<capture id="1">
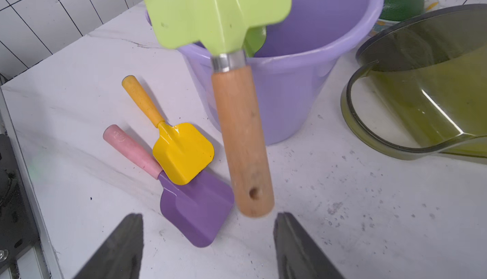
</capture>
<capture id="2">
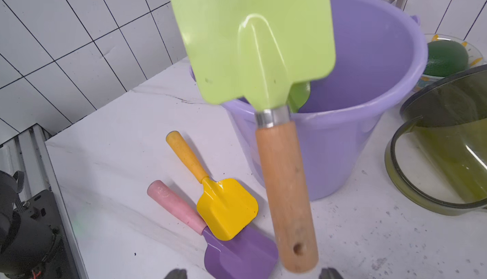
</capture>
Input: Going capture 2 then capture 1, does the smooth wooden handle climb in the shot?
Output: yes
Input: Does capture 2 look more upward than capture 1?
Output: yes
